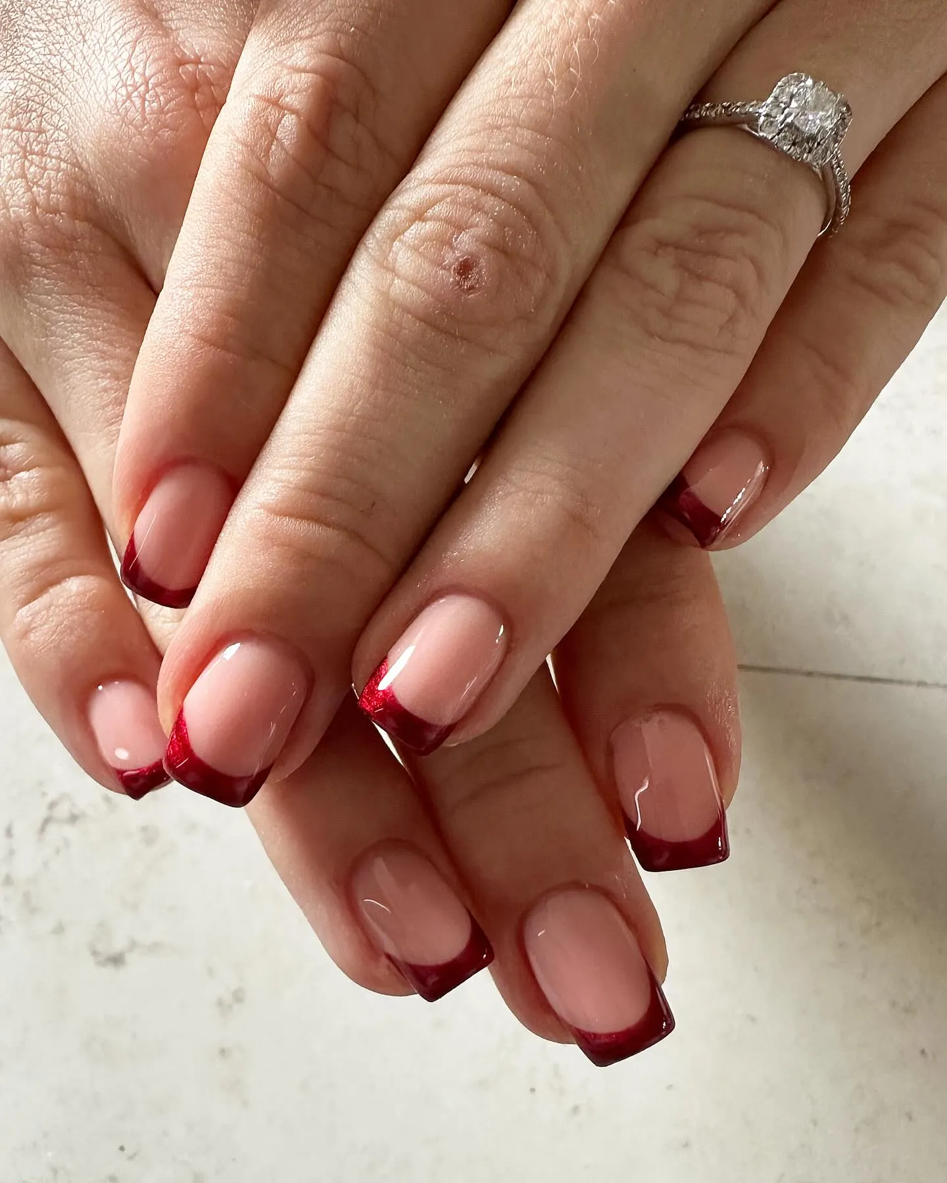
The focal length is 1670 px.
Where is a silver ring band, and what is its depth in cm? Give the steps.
Position in the image: (793, 133)
Edges: (692, 103), (848, 174)
Size in pixels = sqrt((848 - 692)**2 + (174 - 103)**2) = 171 px
Physical size ~ 1.6 cm
Depth = focal length * physical size / size in pixels = 1670 * 1.6 / 171 = 15.6 cm
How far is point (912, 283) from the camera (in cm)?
17.0
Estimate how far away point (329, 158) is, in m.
0.156
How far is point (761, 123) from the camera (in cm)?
15.6
